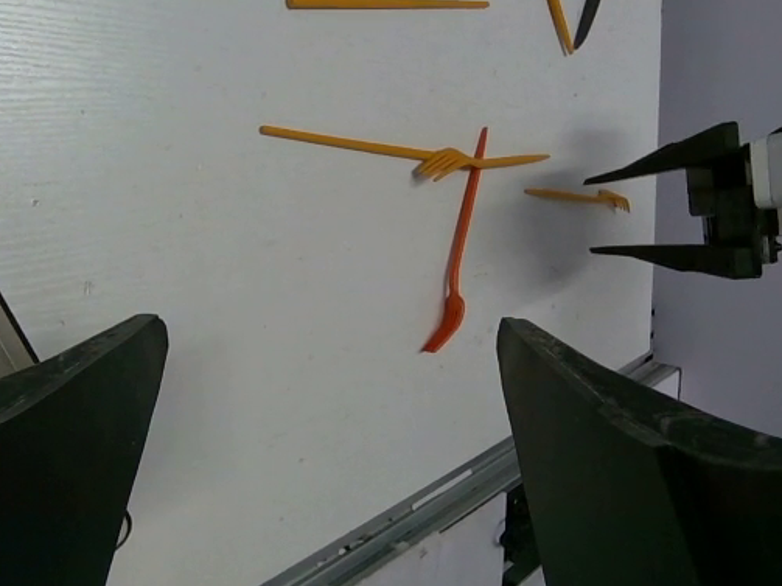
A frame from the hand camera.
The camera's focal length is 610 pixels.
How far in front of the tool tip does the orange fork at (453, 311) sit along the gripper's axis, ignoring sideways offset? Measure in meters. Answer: 0.182 m
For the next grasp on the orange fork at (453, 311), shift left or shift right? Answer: right
